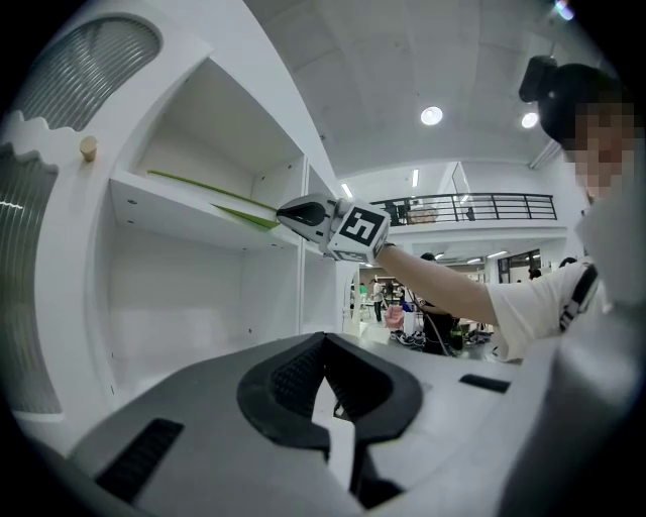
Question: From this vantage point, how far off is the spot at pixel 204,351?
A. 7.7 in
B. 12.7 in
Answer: B. 12.7 in

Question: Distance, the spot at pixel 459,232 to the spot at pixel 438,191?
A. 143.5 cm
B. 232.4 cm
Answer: B. 232.4 cm

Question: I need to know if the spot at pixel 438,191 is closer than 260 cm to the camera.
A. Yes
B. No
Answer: B. No

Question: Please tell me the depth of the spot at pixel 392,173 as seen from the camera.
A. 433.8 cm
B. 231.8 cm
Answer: A. 433.8 cm

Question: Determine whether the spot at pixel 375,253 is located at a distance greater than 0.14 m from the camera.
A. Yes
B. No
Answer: A. Yes

